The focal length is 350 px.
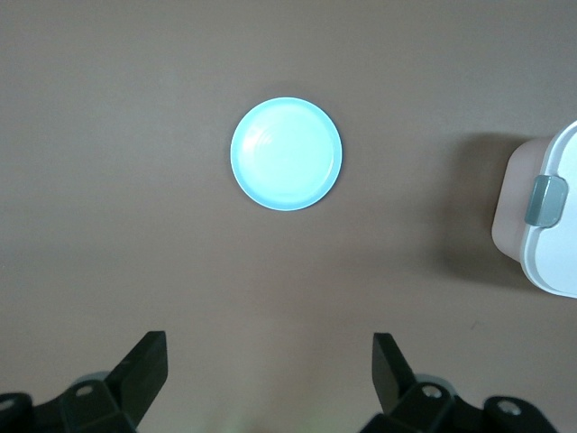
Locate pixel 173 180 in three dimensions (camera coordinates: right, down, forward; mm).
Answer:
(-208, -70, 616)

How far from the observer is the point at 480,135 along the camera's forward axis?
576 mm

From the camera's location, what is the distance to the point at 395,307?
2.079ft

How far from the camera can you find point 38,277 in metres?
0.659

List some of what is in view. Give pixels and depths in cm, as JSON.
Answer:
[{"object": "blue plate", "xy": [286, 153], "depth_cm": 59.2}]

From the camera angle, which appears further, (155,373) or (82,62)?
(82,62)

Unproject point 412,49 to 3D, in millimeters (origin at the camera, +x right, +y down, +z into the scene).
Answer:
(195, -276, 560)

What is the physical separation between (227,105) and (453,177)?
40.1 centimetres

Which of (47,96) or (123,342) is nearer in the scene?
(47,96)

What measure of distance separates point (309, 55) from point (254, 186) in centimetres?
23.3

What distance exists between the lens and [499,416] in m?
0.093

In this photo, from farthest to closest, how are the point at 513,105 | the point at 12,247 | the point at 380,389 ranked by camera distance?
the point at 12,247
the point at 513,105
the point at 380,389

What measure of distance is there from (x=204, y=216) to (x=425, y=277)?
409mm

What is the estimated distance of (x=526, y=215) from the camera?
0.456 metres

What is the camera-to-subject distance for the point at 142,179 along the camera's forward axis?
2.028 ft

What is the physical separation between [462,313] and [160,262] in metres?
0.559

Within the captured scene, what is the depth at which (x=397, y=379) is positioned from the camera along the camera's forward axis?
116 mm

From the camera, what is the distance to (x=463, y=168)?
586 millimetres
